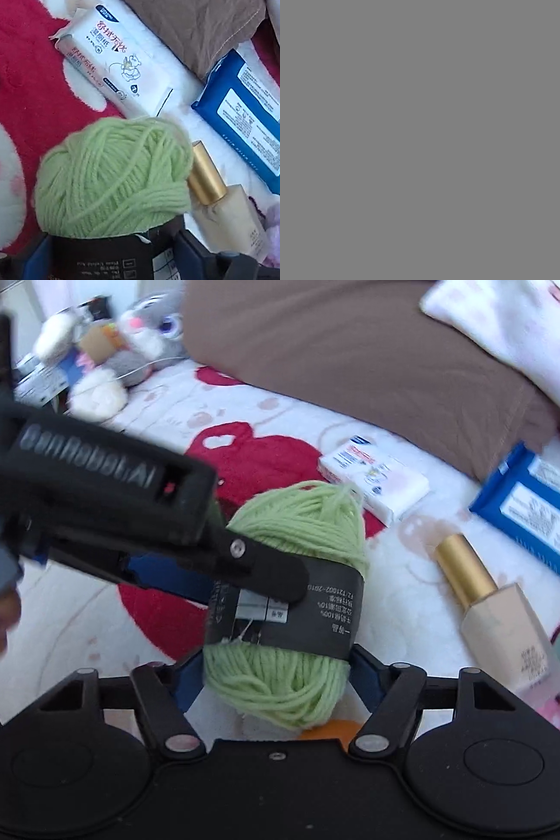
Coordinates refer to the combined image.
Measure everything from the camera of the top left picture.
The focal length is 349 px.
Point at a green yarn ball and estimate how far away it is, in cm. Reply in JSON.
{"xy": [111, 178], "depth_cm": 14.1}
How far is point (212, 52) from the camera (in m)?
0.28
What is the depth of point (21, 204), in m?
0.18
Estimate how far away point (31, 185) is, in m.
0.19
